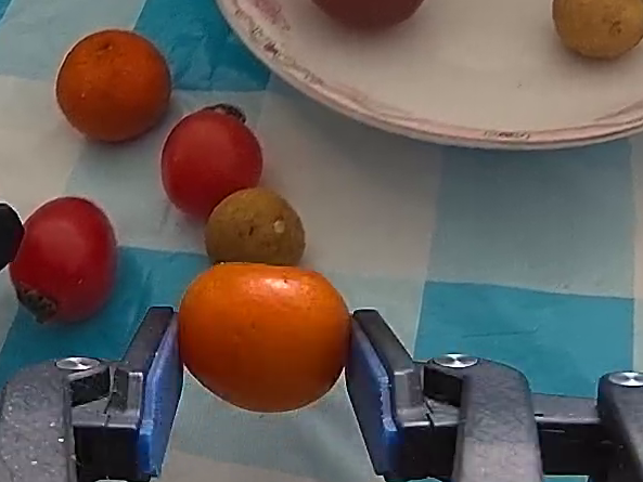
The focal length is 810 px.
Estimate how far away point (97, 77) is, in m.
0.231
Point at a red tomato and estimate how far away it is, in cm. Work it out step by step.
Pixel: (63, 259)
Edge pixels: (46, 322), (89, 200)
Apparent size = sqrt((89 - 46)^2 + (322 - 200)^2) = 129 px
Physical size: about 3.4 cm
Distance from the camera = focal length * physical size / apparent size = 810 * 3.4 / 129 = 21.3 cm
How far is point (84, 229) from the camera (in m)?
0.199
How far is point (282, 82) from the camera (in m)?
0.249
